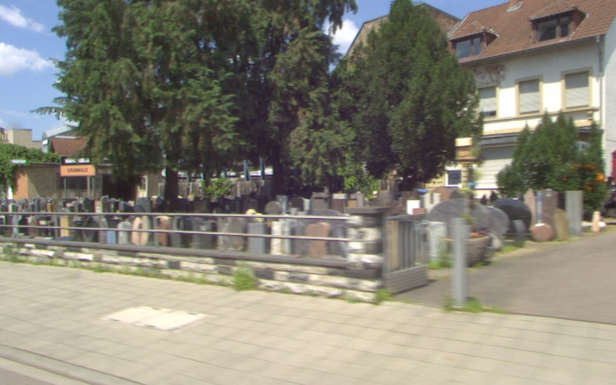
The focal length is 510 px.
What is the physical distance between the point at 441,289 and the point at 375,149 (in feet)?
38.9

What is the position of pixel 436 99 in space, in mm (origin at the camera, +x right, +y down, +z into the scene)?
(4184, -2915, 16367)

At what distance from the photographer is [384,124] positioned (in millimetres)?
17789

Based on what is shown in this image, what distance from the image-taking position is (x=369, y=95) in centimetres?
1861

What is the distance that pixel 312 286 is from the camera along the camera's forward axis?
6763mm

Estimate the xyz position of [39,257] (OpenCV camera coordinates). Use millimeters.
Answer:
(-5434, 1261, 10475)

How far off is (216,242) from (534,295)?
522 centimetres

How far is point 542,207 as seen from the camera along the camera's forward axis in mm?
13956

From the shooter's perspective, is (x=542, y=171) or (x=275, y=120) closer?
(x=542, y=171)

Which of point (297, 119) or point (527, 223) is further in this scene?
point (297, 119)

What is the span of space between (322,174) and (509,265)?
363 inches

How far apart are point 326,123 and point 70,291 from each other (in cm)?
1172

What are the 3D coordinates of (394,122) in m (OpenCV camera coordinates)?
(3.09, -2.38, 17.89)

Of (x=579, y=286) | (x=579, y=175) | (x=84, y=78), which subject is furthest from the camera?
(x=579, y=175)

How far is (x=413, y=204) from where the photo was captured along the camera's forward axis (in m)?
14.3

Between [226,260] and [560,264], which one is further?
[560,264]

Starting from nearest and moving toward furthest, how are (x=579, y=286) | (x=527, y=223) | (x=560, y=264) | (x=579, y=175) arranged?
(x=579, y=286) < (x=560, y=264) < (x=527, y=223) < (x=579, y=175)

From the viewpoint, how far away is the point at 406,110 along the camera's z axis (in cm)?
1692

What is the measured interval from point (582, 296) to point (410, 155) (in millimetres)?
11963

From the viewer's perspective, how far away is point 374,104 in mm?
17413

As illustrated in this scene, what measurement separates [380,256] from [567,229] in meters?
7.89

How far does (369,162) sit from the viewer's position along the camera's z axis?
18.8 m

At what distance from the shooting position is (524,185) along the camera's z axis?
16.0m
